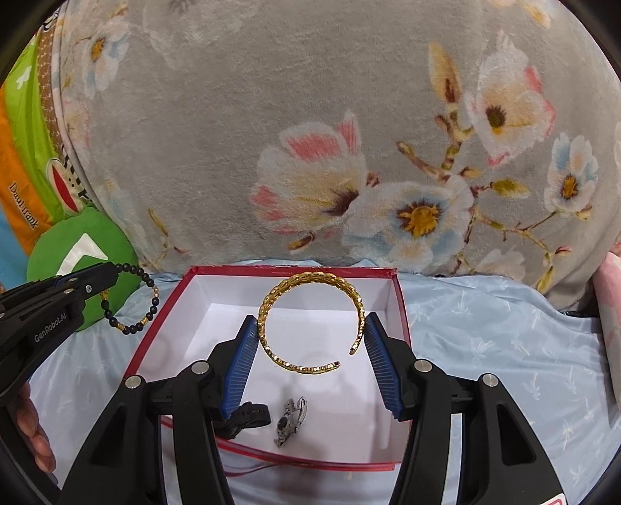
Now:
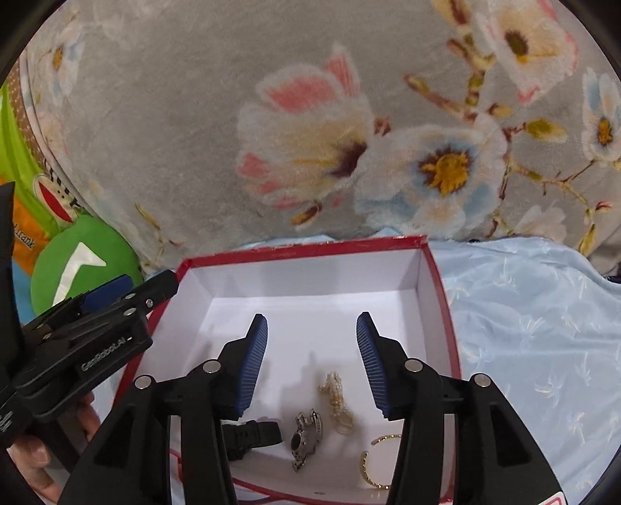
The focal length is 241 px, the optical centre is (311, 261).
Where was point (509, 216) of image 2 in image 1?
[472, 257]
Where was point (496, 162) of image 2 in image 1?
[463, 214]
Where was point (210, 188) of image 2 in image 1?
[223, 208]
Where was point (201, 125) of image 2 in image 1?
[227, 154]
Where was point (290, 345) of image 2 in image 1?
[279, 347]
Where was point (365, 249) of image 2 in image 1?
[347, 275]
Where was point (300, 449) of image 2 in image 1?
[286, 429]
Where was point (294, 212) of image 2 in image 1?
[291, 238]
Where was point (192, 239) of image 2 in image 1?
[196, 249]
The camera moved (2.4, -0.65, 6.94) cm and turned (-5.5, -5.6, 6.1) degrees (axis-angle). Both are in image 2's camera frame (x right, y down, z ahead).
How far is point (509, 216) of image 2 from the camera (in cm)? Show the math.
In image 1: (472, 257)
Lens distortion: too large to triangulate
Estimated depth ~ 27.4 cm
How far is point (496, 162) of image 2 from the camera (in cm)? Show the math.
In image 1: (463, 214)
Lens distortion: too large to triangulate
Estimated depth ~ 21.8 cm
